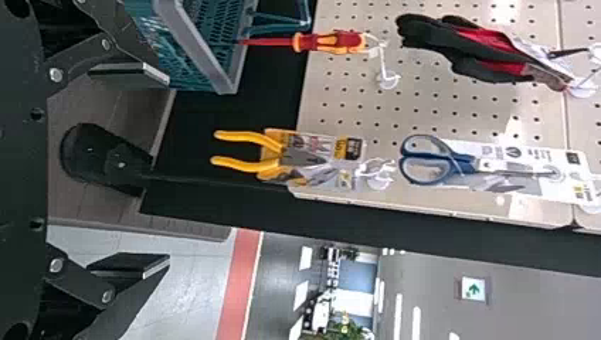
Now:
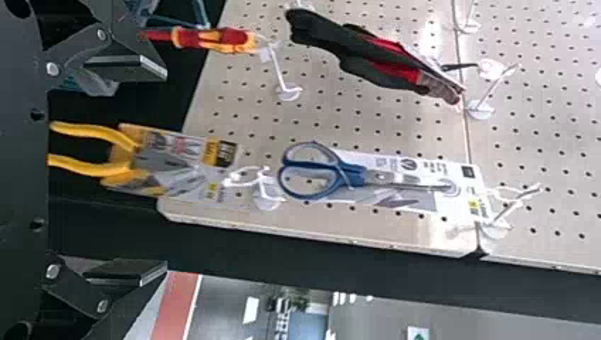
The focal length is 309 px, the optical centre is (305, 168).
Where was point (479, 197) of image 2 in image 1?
[584, 182]
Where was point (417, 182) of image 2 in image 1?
[522, 169]
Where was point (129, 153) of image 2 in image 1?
[277, 153]
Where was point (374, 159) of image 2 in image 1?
[481, 148]
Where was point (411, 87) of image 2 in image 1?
[517, 78]
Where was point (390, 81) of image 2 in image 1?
[498, 76]
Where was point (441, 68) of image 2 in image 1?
[548, 57]
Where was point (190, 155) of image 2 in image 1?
[324, 151]
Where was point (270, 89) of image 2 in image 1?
[370, 78]
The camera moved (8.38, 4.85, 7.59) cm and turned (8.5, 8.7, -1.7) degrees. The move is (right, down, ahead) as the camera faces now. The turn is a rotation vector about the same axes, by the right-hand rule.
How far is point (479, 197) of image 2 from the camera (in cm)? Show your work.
Same point in image 1: (584, 182)
Lens distortion: small
With the camera's turn undone = (584, 182) rotated by (-8.5, -8.7, 1.7) degrees = (512, 231)
Disparity in y = 231 - 197 = 34 px
Pixels from centre = 231 - 168 = 63 px
Depth = (focal length · move down - pixels from centre · move ahead) / disparity = (309 · 4.85 - 63 · 7.59) / 34 = (1498.65 - 478.17) / 34 = 1020.48 / 34 = 30.0 cm
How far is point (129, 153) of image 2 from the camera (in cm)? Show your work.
Same point in image 1: (277, 153)
Lens distortion: small
With the camera's turn undone = (277, 153) rotated by (-8.5, -8.7, 1.7) degrees = (228, 198)
Disparity in x = 228 - 129 = 99 px
Pixels from centre = 228 - 305 = -77 px
Depth = (focal length · move right - pixels from centre · move ahead) / disparity = (309 · 8.38 - (-77) · 7.59) / 99 = (2589.42 - (-584.43)) / 99 = 3173.85 / 99 = 32.1 cm
